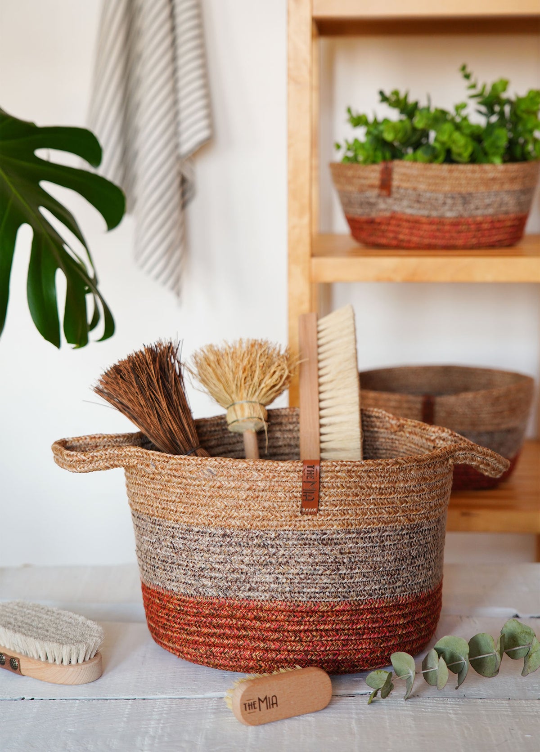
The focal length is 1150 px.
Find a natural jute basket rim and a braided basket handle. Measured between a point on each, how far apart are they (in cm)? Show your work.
Natural jute basket rim: pixel (160, 460), depth ≈ 107.7 cm
Braided basket handle: pixel (99, 452), depth ≈ 108.5 cm
Difference in the image plane ≈ 5.8 cm
Depth difference = 108.5 − 107.7 = 0.8 cm
Total distance = √(difference in the image plane² + depth difference²) = √(5.8² + 0.8²) = 5.9 cm
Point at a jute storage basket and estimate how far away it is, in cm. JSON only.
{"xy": [285, 555], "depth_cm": 106.1}
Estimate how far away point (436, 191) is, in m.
1.507
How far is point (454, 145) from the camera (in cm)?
148.0
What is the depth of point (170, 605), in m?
1.118
